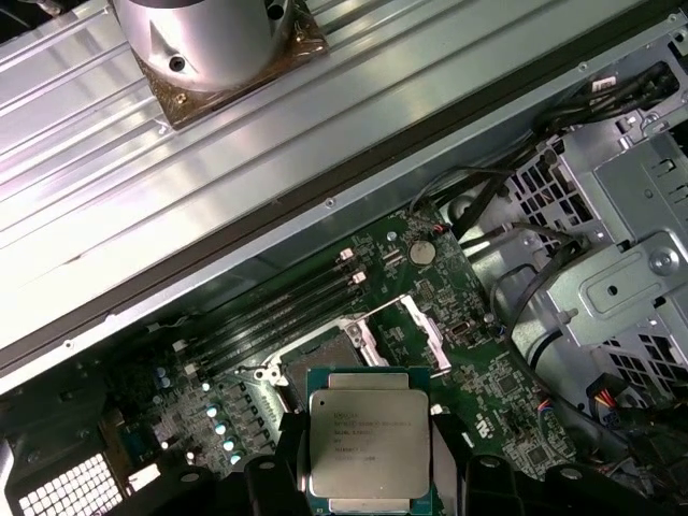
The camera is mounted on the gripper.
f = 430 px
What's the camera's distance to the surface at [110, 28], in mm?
397 millimeters
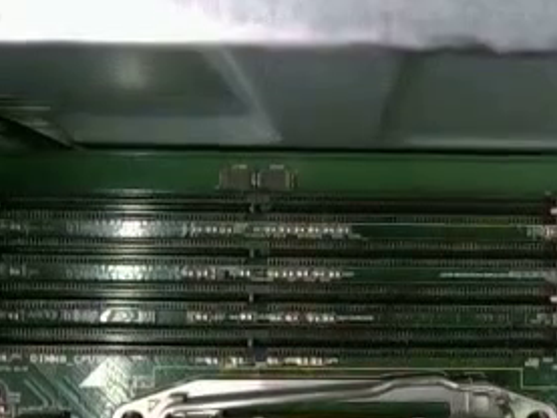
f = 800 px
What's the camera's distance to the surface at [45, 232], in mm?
191 millimeters
